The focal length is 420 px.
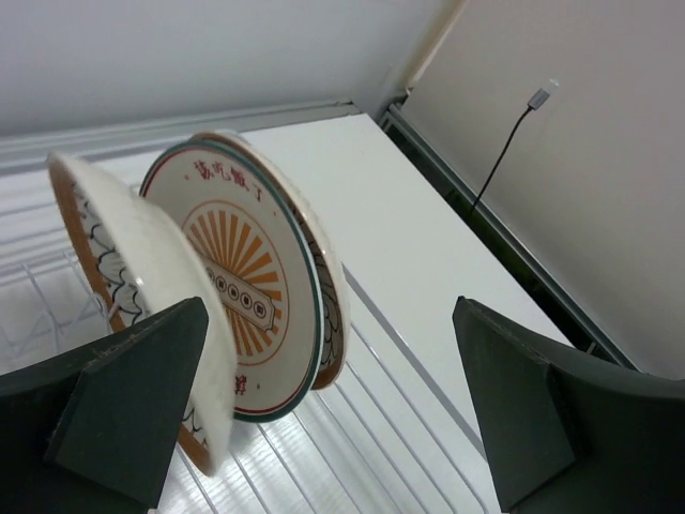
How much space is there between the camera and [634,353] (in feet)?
2.552

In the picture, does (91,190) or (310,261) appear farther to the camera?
(310,261)

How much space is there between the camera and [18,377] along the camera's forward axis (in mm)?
80

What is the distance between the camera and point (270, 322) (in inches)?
10.68

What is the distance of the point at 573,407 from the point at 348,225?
0.490m

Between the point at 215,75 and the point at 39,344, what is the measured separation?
395mm

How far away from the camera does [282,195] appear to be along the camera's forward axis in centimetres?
23.4

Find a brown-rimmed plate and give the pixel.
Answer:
(118, 268)

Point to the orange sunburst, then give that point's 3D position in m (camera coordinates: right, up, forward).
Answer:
(241, 289), at (-0.071, -0.022, 0.284)

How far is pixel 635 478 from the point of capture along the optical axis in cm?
6.1

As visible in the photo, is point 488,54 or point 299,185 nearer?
point 299,185

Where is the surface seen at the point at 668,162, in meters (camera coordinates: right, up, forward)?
(0.503, 0.149, 0.649)

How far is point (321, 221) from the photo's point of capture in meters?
0.539

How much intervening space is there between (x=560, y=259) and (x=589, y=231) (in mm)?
78

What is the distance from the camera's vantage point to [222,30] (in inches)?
20.09

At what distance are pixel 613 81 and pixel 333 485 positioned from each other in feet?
2.336

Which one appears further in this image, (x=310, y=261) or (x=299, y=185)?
(x=299, y=185)

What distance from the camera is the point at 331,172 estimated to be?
606 mm

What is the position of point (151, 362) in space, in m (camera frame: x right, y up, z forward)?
(-0.051, -0.028, 0.110)
